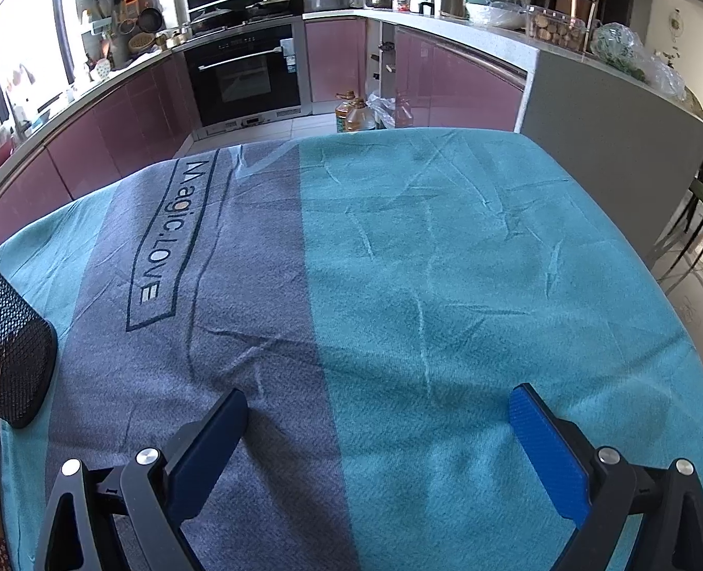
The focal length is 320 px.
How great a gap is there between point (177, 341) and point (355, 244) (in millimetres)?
96

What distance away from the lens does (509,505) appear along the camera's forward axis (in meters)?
0.076

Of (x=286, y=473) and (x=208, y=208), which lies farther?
(x=208, y=208)

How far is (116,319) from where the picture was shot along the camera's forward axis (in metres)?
0.138

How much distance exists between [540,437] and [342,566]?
74mm

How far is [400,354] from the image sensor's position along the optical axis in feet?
0.377

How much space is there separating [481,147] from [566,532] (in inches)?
9.55

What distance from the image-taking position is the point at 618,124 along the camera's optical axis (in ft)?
1.035

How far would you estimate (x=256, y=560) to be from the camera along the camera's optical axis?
0.069 m

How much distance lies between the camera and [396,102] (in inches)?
43.05

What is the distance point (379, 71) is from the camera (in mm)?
1397

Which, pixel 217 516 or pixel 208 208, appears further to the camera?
pixel 208 208

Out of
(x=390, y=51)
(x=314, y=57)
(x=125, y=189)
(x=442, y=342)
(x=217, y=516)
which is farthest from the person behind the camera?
(x=314, y=57)

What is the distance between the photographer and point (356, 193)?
183 millimetres

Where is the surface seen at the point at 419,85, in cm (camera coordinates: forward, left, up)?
(75.8, -18.1, 57.4)

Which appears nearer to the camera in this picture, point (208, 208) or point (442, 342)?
point (442, 342)

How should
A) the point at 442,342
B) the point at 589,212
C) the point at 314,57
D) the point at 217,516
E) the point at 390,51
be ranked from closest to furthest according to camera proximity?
the point at 217,516
the point at 442,342
the point at 589,212
the point at 390,51
the point at 314,57

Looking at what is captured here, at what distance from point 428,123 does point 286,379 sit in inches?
32.94

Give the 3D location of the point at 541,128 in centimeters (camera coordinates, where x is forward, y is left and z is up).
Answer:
(33.2, -24.9, 21.7)

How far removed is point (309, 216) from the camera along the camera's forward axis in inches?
6.81

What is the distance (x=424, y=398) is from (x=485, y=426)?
0.025 meters

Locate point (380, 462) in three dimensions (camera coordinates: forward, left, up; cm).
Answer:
(9.2, -0.9, -5.8)

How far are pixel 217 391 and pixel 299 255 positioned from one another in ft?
0.246
